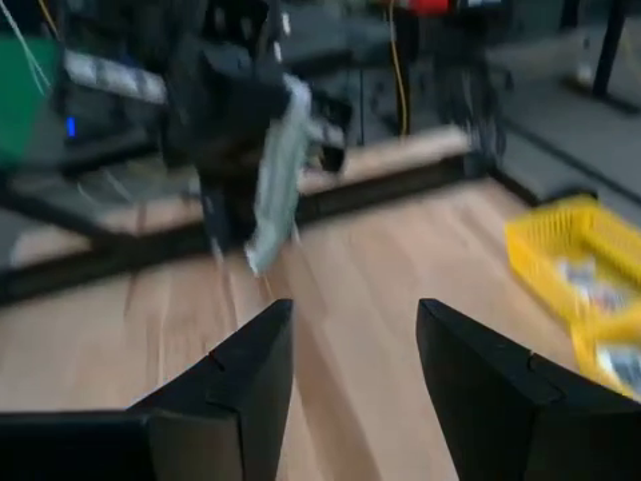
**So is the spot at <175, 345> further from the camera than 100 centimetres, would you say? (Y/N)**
N.

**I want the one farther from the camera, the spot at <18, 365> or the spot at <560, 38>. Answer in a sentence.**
The spot at <560, 38> is further.

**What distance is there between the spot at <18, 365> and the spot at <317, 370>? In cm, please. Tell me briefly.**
About 33.5 centimetres apart.

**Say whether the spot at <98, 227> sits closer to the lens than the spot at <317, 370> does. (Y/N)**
N.

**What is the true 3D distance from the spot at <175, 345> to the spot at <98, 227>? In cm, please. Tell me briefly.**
Somewhere around 19.2 centimetres.

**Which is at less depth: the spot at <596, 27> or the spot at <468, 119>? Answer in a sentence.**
The spot at <468, 119> is nearer the lens.

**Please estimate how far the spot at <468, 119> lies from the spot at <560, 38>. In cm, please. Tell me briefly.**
Best guess: 265.3 centimetres.

